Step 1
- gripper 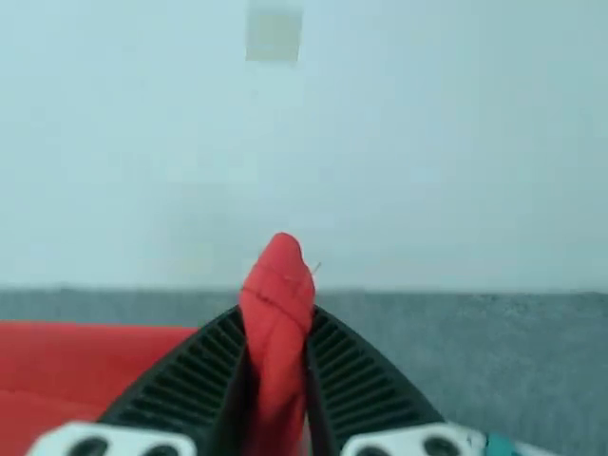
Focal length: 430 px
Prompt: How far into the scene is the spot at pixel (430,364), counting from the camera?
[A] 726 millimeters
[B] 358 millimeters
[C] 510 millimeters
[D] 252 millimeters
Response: C

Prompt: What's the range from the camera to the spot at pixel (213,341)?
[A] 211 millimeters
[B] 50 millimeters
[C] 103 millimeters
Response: C

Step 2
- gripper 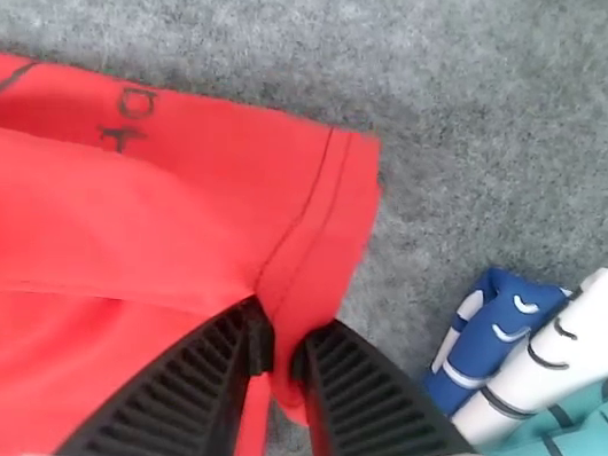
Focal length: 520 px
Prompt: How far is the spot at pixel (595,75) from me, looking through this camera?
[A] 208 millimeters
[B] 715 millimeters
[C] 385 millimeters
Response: A

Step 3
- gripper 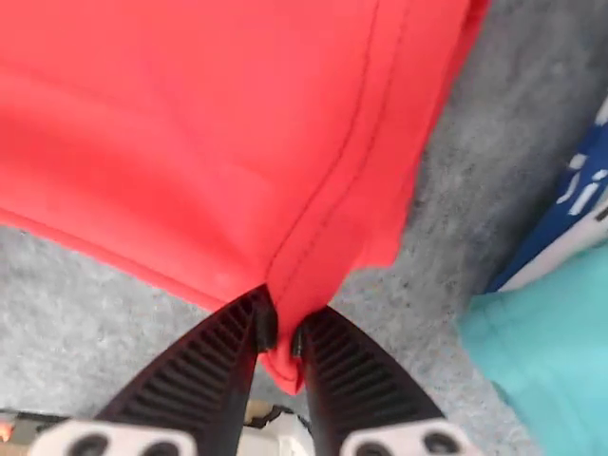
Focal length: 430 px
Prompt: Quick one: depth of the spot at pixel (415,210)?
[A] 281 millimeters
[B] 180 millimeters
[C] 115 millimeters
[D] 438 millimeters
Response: B

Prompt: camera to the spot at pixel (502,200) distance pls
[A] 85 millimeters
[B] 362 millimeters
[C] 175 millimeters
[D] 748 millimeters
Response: C

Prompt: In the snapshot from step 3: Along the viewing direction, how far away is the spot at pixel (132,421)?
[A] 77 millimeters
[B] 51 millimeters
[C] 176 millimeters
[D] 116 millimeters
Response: A

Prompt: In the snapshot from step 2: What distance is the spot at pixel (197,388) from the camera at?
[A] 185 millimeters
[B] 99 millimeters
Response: B

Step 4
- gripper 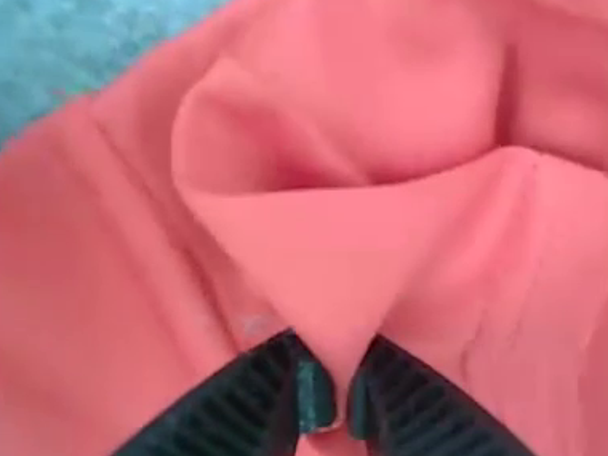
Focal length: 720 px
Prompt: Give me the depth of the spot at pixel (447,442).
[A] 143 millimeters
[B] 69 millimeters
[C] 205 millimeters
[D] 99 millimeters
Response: D

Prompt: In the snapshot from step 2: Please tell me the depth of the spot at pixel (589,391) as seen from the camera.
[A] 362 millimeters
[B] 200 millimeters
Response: B

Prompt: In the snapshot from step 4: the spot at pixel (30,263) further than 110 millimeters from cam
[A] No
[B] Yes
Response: B

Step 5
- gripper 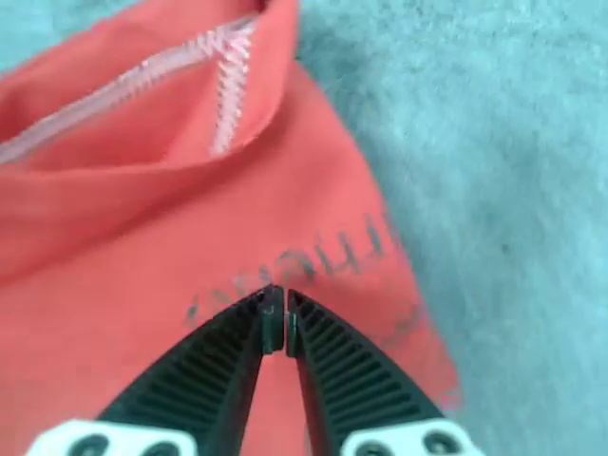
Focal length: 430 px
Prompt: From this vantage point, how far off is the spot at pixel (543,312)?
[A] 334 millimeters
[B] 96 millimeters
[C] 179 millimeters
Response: C

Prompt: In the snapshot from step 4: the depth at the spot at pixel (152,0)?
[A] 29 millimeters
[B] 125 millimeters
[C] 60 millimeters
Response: B

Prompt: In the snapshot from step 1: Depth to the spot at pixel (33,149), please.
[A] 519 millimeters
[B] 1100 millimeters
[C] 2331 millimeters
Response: A

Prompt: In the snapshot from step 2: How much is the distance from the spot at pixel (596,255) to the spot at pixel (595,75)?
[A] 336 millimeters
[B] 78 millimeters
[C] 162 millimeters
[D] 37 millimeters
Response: B

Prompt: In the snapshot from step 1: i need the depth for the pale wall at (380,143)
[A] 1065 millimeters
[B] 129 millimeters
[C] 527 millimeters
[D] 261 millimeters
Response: C

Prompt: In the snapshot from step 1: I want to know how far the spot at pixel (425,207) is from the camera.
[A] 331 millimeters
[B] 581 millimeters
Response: B

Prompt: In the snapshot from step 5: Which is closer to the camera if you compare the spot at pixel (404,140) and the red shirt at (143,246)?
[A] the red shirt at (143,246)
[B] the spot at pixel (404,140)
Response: A

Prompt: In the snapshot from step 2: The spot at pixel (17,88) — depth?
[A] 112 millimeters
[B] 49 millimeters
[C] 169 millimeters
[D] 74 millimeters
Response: C

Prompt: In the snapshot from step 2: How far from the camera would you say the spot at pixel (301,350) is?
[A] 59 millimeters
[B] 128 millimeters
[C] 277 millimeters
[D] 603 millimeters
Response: B

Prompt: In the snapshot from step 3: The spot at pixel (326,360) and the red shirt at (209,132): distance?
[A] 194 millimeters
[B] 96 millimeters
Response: B

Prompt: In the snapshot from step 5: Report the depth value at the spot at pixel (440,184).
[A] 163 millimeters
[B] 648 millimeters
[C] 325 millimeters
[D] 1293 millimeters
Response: A

